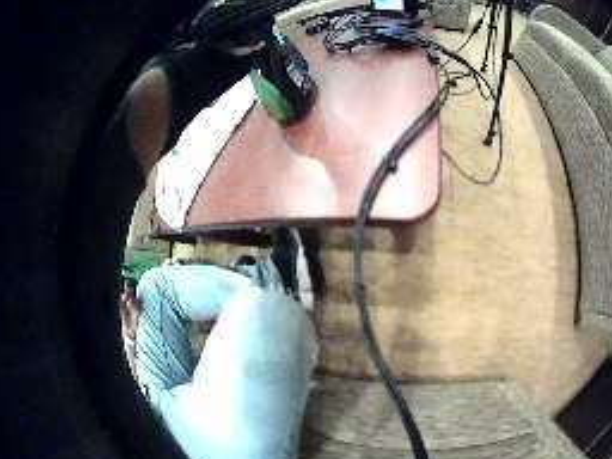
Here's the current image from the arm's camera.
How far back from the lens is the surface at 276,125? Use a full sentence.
Along the camera's viewing axis, the surface at 276,125 is 27.8 cm out.
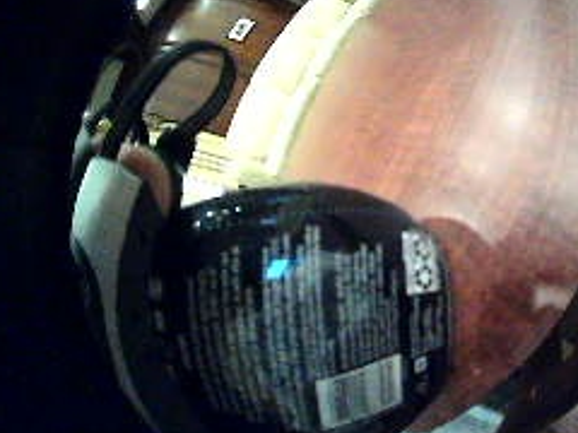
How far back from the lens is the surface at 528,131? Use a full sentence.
Along the camera's viewing axis, the surface at 528,131 is 2.8 cm out.
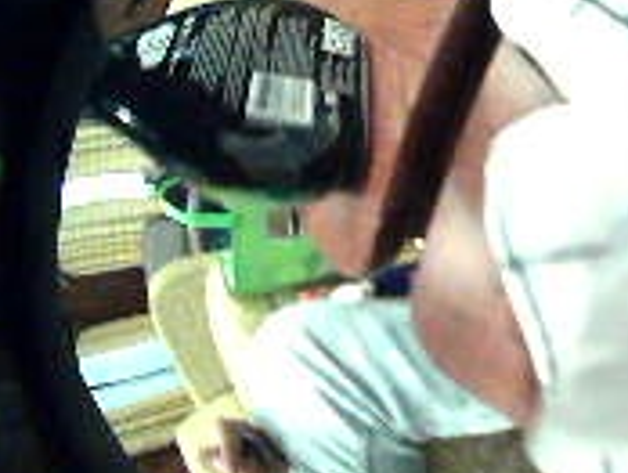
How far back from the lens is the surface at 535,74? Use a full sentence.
Along the camera's viewing axis, the surface at 535,74 is 6.7 cm out.
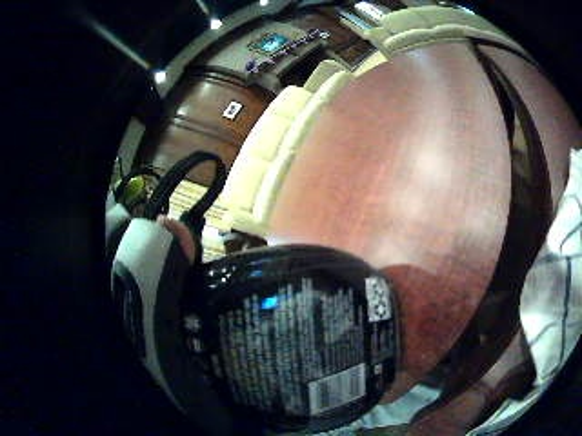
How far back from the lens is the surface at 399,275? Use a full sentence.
Along the camera's viewing axis, the surface at 399,275 is 9.9 cm out.
